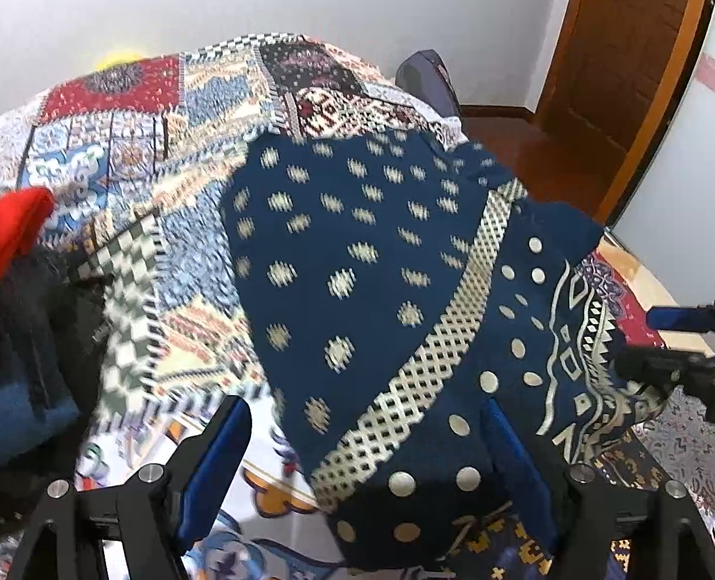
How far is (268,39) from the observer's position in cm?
55.6

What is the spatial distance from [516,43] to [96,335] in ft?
6.842

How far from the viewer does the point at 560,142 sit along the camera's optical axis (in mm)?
1657

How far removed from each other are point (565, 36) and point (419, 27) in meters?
0.866

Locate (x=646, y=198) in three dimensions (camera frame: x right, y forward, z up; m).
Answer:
(0.928, 0.851, 0.311)

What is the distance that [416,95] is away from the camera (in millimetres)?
1279

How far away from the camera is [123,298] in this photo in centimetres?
25.2

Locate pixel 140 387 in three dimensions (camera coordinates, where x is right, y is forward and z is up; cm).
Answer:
(-13.2, 18.2, -5.7)

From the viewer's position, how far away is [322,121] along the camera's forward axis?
1.389 ft

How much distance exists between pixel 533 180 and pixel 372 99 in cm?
117.5

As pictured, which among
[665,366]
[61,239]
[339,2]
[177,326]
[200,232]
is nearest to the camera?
[665,366]

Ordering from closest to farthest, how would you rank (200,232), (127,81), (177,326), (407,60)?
(177,326) < (200,232) < (127,81) < (407,60)

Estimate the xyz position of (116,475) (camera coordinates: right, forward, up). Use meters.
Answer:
(-0.135, 0.145, -0.101)

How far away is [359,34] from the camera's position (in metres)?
1.182

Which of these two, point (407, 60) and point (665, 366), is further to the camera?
point (407, 60)

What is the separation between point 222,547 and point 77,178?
44.2 centimetres

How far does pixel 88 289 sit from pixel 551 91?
2.176 metres

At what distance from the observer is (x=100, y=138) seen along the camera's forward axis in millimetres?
358

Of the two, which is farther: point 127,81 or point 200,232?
point 127,81

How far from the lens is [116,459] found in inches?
5.98

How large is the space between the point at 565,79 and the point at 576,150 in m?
0.411

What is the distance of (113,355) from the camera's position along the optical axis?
204 mm

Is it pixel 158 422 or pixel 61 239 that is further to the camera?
pixel 61 239
